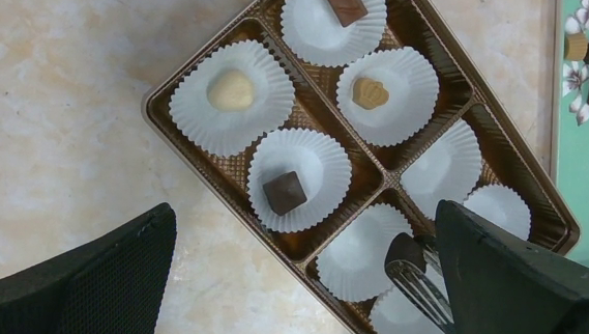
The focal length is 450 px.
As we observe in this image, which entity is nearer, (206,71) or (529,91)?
(206,71)

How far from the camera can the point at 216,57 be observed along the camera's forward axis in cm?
31.0

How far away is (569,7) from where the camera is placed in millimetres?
400

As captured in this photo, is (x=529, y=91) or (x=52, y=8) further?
(x=529, y=91)

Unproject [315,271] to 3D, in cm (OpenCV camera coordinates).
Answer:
(1.6, 8.1, 35.2)

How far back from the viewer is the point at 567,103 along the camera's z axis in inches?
16.35

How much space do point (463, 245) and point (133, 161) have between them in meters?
0.269

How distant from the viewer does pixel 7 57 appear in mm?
303

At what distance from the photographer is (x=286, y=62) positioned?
0.318 m

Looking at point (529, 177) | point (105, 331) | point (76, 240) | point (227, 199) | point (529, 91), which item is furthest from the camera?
point (529, 91)

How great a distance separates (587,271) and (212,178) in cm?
25.8

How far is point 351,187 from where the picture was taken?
0.344 m

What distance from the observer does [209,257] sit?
1.174ft

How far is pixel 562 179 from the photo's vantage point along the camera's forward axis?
0.427m

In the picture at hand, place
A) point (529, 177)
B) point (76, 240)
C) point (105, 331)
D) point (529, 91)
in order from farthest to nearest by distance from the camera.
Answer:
1. point (529, 91)
2. point (529, 177)
3. point (76, 240)
4. point (105, 331)

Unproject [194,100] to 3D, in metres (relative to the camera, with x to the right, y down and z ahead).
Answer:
(-0.072, -0.048, 0.321)

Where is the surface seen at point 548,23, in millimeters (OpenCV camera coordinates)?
(234, -132, 401)

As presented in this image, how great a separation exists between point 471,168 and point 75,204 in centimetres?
31.2

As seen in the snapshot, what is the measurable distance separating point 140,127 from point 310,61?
133 mm

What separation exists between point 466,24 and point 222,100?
0.222 metres

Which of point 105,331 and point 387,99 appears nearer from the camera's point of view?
point 105,331

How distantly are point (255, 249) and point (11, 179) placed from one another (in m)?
0.183

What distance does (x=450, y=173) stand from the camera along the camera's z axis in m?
0.377
